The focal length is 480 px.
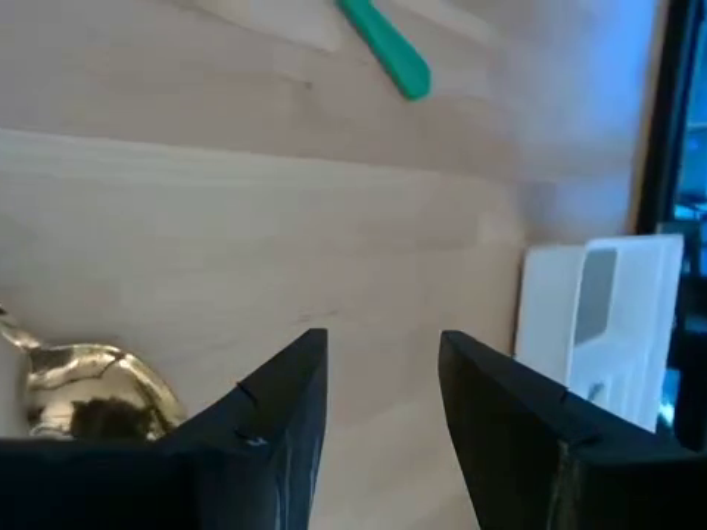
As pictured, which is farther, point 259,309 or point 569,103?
point 569,103

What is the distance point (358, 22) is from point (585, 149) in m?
0.299

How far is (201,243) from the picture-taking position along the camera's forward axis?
0.183 m

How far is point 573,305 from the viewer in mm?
341

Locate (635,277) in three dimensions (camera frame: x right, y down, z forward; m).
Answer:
(0.301, 0.014, 0.526)

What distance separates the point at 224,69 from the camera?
0.181m

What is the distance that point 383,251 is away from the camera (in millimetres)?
261

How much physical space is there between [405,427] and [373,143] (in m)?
0.174

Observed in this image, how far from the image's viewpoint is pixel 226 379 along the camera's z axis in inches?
7.86

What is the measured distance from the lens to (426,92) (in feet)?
0.861

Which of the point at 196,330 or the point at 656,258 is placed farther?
the point at 656,258

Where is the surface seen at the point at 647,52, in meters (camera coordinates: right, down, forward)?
(0.308, -0.224, 0.519)

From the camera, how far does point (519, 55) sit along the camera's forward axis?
1.099 ft

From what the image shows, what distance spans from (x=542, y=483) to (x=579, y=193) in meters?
0.431

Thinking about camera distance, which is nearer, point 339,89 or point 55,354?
point 55,354

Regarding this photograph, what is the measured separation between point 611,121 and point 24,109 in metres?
0.492

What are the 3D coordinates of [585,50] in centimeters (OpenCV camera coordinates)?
(19.3, -17.9, 40.9)

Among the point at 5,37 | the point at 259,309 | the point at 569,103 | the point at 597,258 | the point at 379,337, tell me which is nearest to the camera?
the point at 5,37

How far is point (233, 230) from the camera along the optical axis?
19.3 cm

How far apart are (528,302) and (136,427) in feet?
0.975

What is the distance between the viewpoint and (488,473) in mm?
79

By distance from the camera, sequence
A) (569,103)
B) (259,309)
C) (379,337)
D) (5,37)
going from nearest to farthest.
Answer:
1. (5,37)
2. (259,309)
3. (379,337)
4. (569,103)

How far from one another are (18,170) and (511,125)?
0.301 meters
